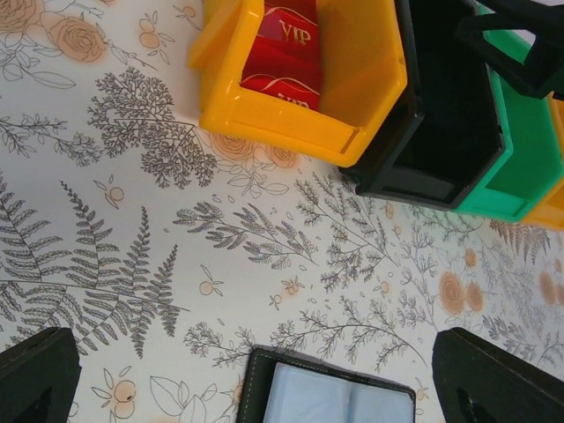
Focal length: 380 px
**Out of the green bin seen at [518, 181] and the card holder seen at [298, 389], which is closer to the end effector?**
the card holder

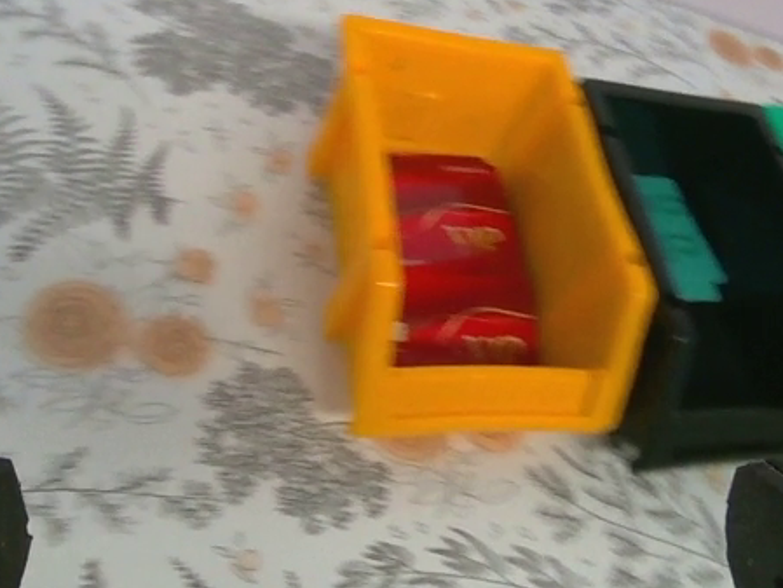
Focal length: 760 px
**Out of the black bin seen at [764, 334] and the orange bin seen at [440, 93], which is closer to the end effector?**
the orange bin

